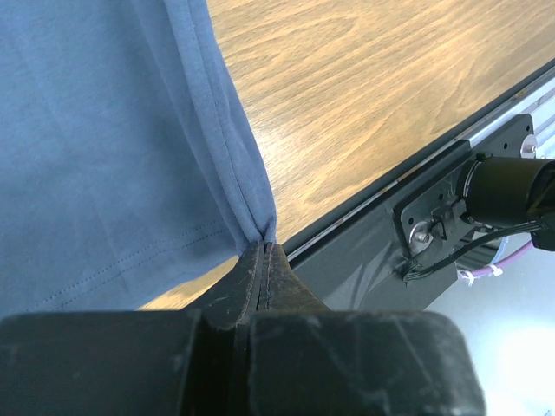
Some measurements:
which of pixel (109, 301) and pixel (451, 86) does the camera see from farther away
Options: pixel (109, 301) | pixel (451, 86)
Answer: pixel (451, 86)
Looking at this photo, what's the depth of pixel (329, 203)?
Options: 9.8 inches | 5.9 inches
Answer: 9.8 inches
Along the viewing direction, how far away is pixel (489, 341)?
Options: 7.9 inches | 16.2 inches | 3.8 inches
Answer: 16.2 inches
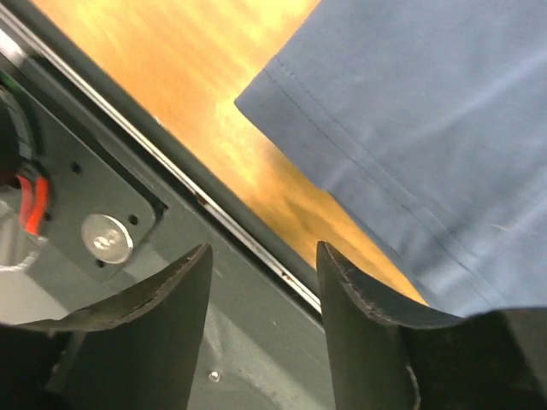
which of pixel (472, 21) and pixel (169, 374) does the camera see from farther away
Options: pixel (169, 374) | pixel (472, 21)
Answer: pixel (472, 21)
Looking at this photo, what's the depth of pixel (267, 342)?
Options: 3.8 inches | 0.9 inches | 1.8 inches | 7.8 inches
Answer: 7.8 inches
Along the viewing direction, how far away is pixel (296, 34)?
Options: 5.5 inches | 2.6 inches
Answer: 5.5 inches
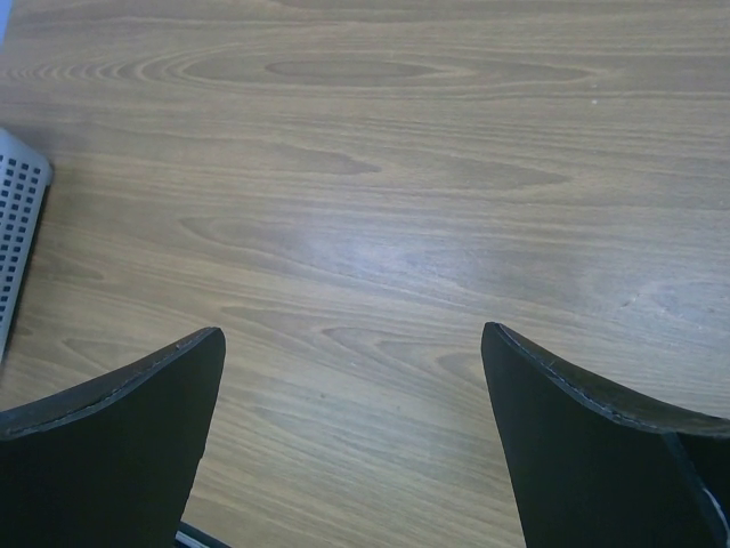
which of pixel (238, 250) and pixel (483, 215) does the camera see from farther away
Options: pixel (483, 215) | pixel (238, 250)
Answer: pixel (238, 250)
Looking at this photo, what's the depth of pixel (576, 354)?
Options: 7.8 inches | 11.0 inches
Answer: 11.0 inches
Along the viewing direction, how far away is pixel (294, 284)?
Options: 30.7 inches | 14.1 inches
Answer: 14.1 inches
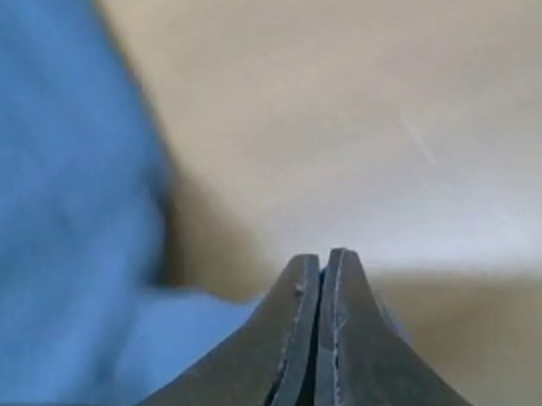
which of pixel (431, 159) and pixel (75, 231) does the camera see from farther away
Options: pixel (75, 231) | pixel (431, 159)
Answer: pixel (75, 231)
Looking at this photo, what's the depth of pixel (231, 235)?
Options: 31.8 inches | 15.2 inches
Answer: 15.2 inches
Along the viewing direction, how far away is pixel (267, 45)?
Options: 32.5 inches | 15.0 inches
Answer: 15.0 inches
